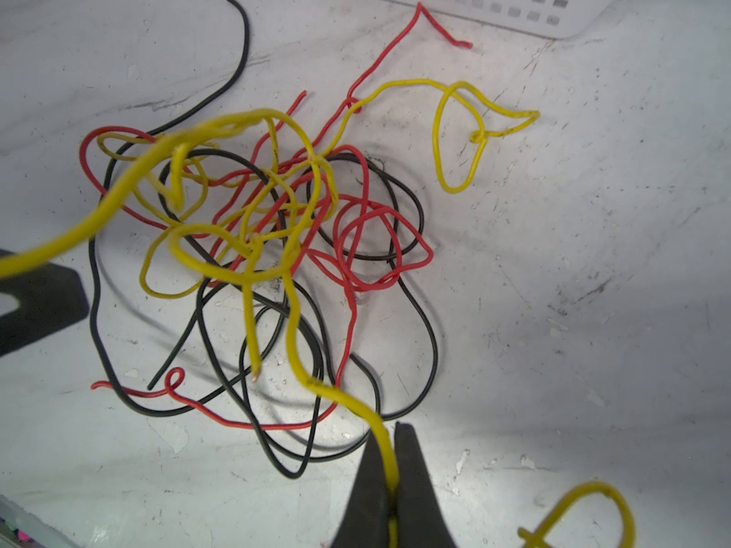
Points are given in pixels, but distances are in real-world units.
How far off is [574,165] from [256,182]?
195mm

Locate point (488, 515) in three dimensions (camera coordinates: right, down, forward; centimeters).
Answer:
(6.4, 11.7, 15.7)

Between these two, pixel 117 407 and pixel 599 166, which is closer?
pixel 599 166

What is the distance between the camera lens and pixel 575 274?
0.159m

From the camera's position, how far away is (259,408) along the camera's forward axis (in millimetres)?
191

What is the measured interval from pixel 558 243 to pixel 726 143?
3.98 inches

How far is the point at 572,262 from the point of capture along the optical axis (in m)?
0.160

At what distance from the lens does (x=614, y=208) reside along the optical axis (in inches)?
6.22

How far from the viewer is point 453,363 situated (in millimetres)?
169

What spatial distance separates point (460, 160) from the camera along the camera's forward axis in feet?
0.590

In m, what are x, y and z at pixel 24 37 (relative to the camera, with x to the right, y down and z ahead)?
(-0.282, -0.184, 0.273)

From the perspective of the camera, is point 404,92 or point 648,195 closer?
point 648,195

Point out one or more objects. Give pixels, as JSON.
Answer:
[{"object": "knot", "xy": [268, 223]}]

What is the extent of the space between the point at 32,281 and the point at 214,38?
0.212m

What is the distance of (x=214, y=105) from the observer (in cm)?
22.3

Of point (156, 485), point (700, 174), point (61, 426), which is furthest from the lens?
point (61, 426)

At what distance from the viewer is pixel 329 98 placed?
0.204 meters

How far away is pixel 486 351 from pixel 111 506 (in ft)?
0.803
